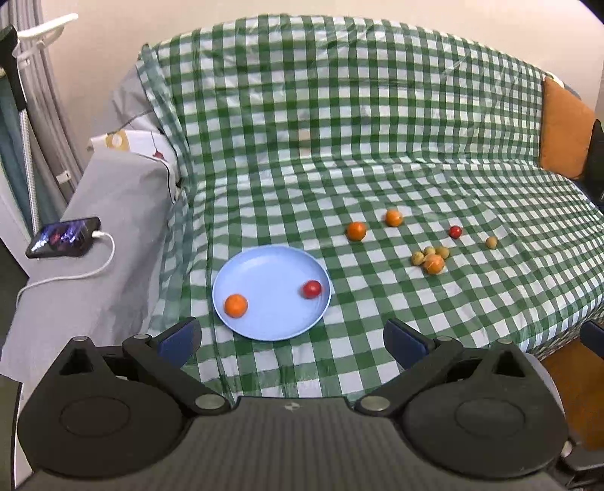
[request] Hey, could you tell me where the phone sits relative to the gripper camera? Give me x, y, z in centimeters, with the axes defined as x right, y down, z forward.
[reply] (-36.0, -2.3, 33.3)
